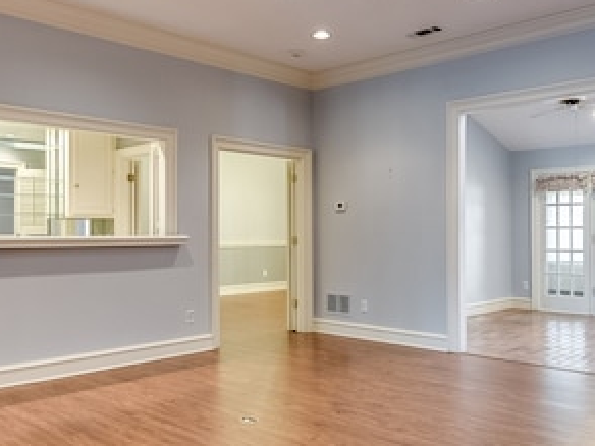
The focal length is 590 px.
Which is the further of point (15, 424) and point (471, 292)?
point (471, 292)

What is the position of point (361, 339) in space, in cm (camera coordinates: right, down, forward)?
(71, 126, 647)

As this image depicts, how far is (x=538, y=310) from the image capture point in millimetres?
8841

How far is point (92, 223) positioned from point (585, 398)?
5.95 metres

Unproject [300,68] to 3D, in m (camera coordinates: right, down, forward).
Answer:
(0.04, -1.76, 6.68)

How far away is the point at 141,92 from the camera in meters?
5.39

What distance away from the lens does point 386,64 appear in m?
6.23

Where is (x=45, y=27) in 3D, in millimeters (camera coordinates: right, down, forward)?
(-2028, -1583, 4778)

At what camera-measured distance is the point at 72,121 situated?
16.2 ft

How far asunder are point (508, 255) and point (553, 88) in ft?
15.0

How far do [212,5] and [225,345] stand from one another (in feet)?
11.0

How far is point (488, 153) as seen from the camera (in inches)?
344

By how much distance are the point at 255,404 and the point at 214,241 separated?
222 cm

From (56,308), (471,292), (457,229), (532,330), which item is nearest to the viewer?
(56,308)

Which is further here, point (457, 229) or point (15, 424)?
point (457, 229)

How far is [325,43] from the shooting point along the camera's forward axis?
226 inches

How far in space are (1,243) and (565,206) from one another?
298 inches

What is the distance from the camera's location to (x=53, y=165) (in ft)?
23.1

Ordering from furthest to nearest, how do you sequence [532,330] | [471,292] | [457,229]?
1. [471,292]
2. [532,330]
3. [457,229]

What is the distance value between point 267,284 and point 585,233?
19.7 ft

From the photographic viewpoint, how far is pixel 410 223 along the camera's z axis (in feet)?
20.1

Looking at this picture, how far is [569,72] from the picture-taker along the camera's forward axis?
16.4 feet
